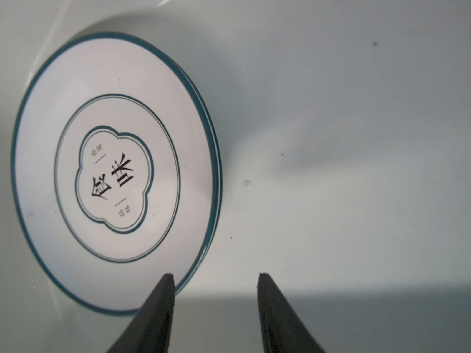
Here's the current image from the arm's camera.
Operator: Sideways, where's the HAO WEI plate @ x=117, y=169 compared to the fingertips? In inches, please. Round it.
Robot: left by 3 inches
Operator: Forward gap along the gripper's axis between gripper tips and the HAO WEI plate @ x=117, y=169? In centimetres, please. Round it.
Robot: 8 centimetres
